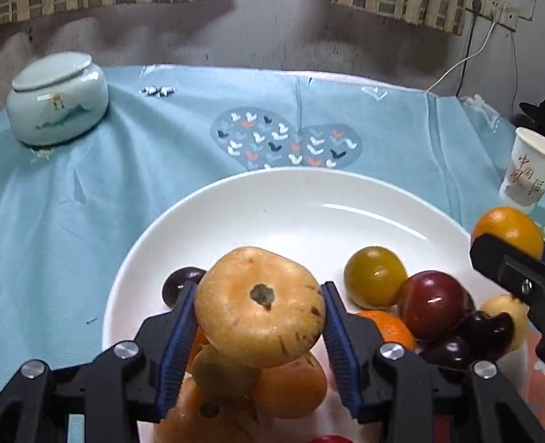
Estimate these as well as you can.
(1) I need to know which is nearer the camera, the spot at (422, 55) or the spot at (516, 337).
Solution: spot at (516, 337)
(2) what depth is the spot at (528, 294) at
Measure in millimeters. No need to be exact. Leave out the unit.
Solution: 96
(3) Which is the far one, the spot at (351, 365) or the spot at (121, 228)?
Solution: spot at (121, 228)
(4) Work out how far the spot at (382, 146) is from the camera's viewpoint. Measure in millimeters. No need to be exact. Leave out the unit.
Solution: 353
